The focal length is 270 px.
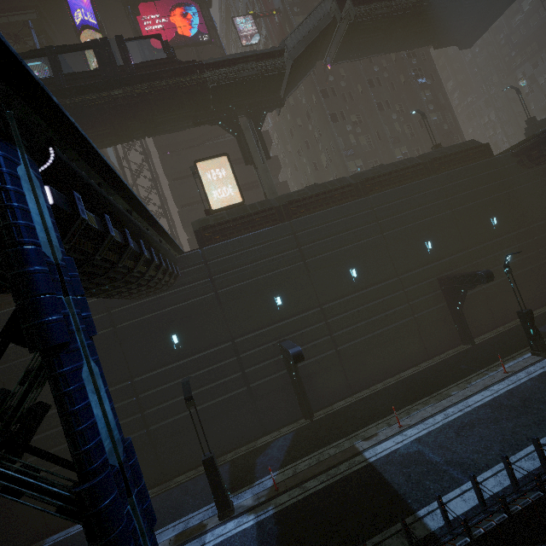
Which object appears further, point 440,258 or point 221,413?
point 440,258

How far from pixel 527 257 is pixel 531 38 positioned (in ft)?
182

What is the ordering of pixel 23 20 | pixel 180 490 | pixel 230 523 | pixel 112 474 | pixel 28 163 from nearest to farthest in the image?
pixel 112 474, pixel 28 163, pixel 230 523, pixel 180 490, pixel 23 20

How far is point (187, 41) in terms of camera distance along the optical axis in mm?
27797

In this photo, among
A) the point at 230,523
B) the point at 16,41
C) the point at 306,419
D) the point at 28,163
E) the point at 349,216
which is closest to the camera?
the point at 28,163

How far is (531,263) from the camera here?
67.7ft

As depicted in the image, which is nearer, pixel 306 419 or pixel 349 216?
pixel 306 419

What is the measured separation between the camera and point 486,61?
55562mm

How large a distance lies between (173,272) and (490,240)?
22.8 meters

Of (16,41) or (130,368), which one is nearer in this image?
(130,368)

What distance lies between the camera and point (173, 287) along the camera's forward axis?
16.3 m

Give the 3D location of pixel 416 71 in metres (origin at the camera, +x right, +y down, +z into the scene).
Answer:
(17.44, -24.48, 33.12)

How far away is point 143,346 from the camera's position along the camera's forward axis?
15.9m

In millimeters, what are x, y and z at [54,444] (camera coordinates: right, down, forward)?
(-11585, 9056, 14453)

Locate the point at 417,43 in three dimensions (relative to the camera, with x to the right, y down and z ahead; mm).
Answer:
(14376, -22857, 27141)

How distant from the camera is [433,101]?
32906mm

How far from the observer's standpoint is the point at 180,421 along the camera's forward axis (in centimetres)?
1555

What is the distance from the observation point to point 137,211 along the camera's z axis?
9.10 m

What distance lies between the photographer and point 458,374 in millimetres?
15445

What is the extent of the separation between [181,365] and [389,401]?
12.0 meters

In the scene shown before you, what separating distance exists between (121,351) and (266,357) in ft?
27.5

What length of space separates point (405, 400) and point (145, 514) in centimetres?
1449

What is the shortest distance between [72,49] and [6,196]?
850 inches
